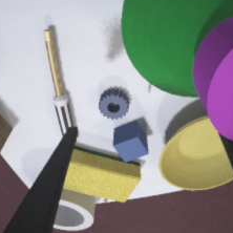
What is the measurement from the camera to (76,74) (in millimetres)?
235

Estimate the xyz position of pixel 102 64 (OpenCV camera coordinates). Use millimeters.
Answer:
(-15, -52, 226)

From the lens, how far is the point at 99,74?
0.234 meters

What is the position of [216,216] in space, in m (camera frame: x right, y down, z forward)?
(0.206, 0.215, 0.418)

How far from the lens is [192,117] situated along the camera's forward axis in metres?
0.261

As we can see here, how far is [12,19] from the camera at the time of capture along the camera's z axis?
0.653ft

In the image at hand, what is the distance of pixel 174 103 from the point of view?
25.1 cm

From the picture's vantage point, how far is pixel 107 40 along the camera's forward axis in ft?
0.691

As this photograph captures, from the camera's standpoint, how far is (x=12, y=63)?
0.228 metres

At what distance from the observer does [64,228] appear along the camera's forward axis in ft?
1.156

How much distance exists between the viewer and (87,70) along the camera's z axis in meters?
0.231
